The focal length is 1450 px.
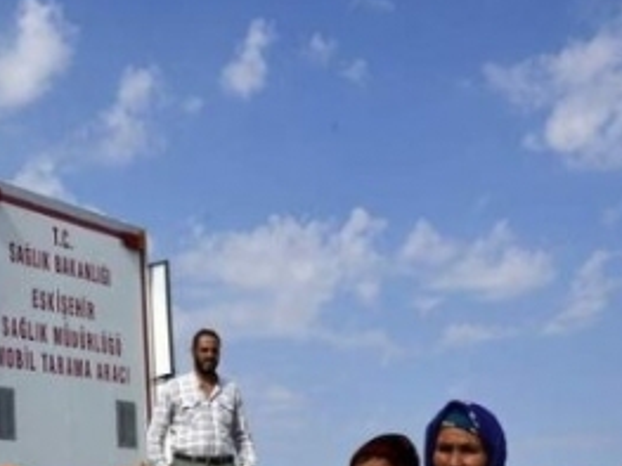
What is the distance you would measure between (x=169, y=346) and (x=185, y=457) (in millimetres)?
2942

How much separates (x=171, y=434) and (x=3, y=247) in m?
2.26

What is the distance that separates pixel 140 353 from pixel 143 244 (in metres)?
0.88

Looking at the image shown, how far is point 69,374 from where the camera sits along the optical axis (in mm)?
10694

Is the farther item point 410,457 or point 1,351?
point 1,351

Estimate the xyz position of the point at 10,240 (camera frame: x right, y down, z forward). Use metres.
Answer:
(-2.16, 0.05, 10.32)

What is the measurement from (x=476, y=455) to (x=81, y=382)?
812cm

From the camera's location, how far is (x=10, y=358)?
1011 cm

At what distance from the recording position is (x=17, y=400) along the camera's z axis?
33.2ft

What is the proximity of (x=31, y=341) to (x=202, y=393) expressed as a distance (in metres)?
2.09

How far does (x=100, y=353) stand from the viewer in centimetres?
1105

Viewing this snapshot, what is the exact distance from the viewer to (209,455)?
8.72m

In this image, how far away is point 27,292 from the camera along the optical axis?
34.1ft

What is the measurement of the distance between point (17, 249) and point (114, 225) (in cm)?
117

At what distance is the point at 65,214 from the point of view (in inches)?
431

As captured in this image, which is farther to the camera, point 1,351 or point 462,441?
point 1,351

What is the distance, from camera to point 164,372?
1160 centimetres

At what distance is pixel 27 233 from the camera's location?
10.5 meters

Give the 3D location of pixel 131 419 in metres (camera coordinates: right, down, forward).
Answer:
(-1.41, 1.47, 11.26)

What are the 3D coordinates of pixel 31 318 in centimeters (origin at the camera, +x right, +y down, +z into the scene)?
(-203, 62, 1040)
